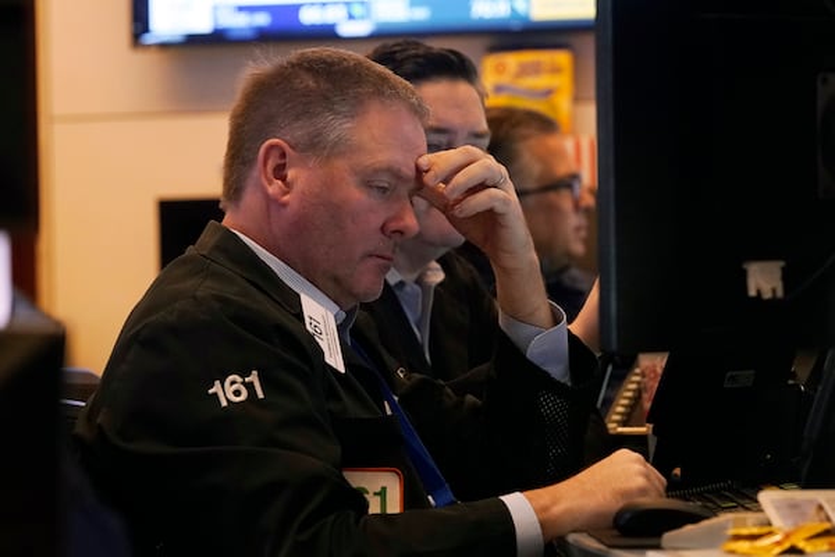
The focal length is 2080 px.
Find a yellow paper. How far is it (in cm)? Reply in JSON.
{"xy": [532, 81], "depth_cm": 443.1}
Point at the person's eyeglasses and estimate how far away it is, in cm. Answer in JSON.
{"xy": [557, 185], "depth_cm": 395.0}
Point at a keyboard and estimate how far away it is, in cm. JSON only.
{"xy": [725, 496], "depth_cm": 245.7}
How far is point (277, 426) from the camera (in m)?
2.287
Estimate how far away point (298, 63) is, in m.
2.604
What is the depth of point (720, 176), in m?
2.205
